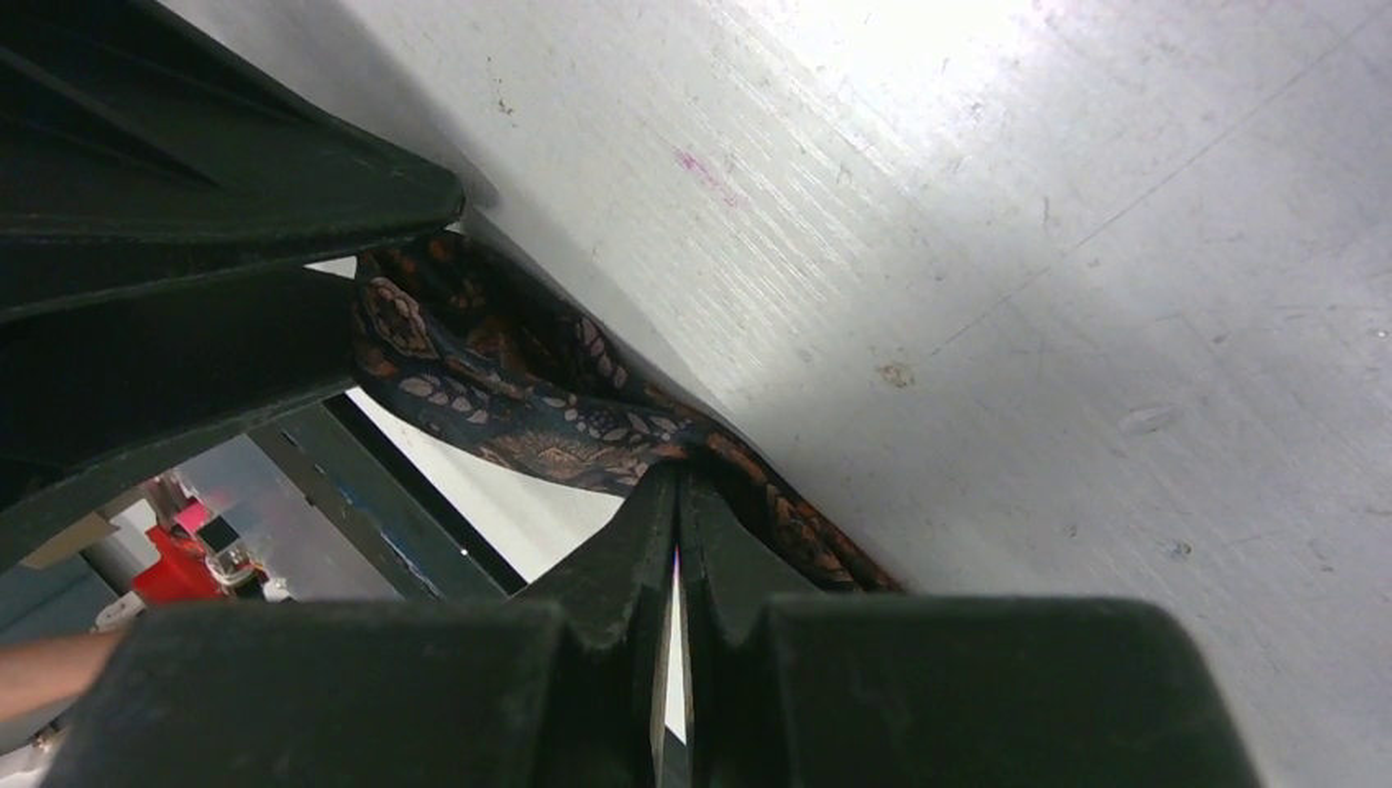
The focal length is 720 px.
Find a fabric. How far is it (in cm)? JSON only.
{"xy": [485, 360], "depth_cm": 13.6}
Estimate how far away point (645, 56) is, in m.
0.10
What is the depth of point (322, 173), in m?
0.12
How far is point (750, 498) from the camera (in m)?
0.14
